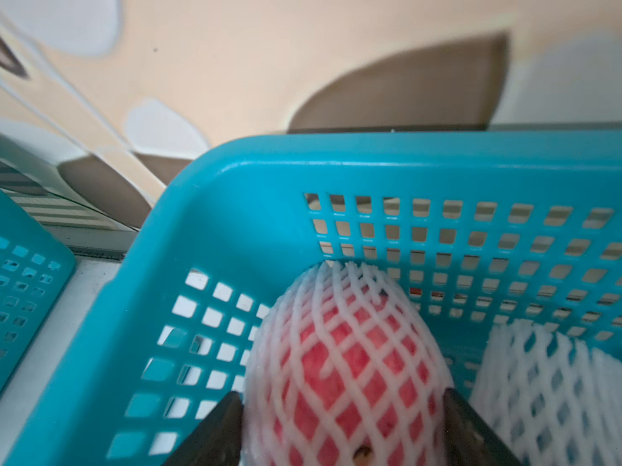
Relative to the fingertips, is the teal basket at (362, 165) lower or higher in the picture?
higher
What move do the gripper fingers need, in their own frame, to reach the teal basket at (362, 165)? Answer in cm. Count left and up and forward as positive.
[-0.8, +6.9, +3.1]
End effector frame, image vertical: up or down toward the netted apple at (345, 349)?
up
